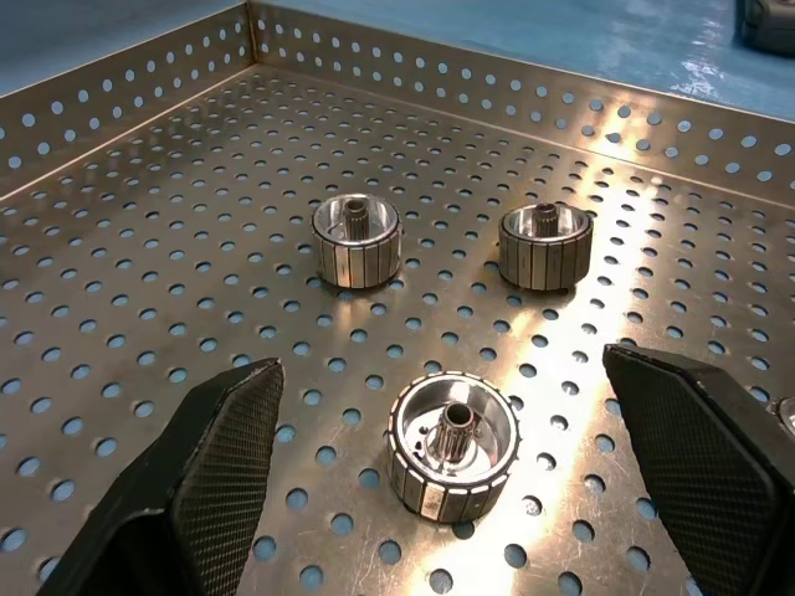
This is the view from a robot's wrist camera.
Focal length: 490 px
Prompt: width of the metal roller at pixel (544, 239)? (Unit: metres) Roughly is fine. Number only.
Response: 0.04

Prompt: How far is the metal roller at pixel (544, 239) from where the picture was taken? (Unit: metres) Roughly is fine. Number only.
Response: 0.22

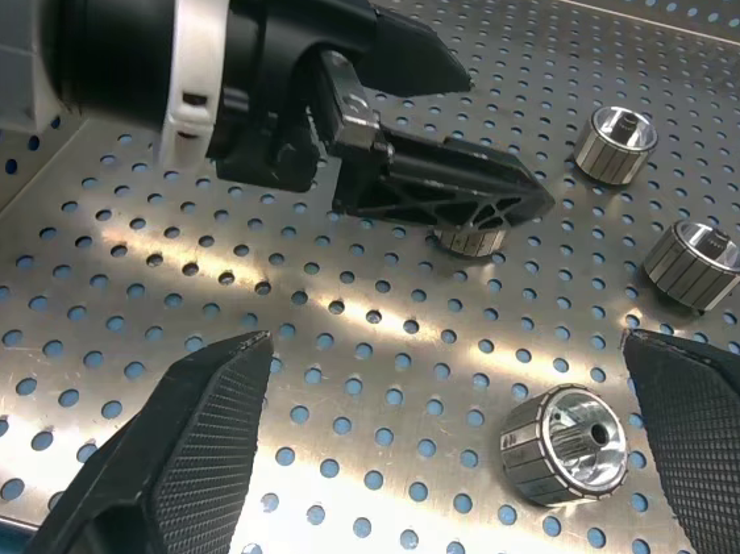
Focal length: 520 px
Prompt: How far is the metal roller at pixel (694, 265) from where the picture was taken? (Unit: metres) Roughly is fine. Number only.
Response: 0.22

